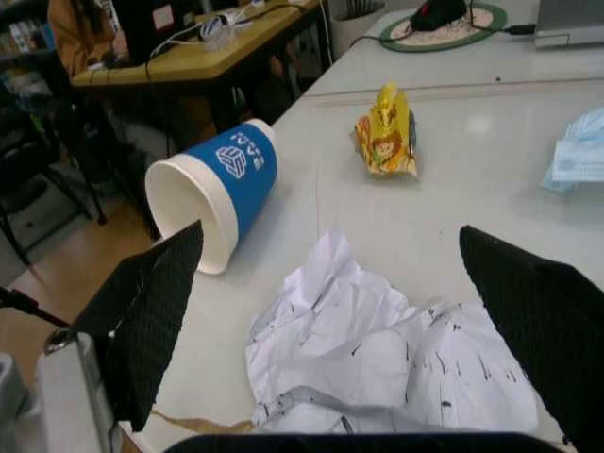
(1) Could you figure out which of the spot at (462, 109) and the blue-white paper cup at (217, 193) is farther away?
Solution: It would be the spot at (462, 109).
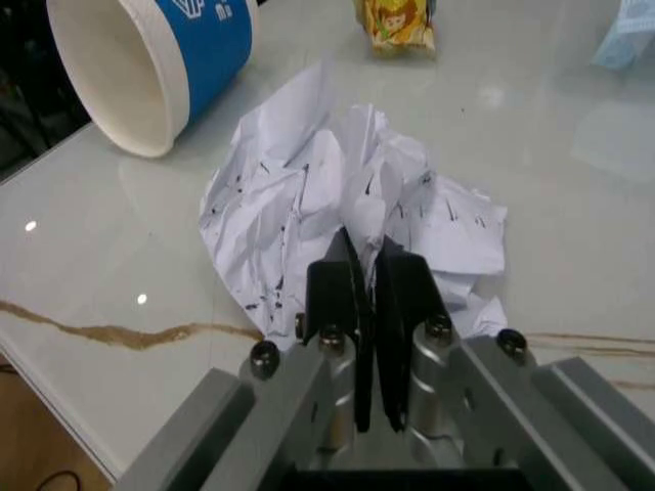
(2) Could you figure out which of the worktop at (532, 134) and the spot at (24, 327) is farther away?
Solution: It would be the worktop at (532, 134).
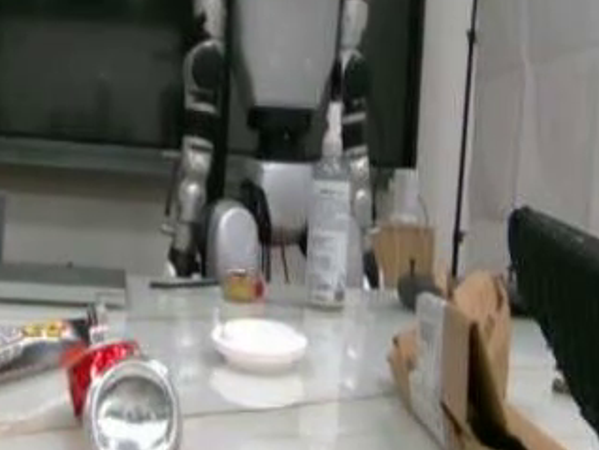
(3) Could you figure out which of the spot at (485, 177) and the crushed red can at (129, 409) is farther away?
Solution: It would be the spot at (485, 177).
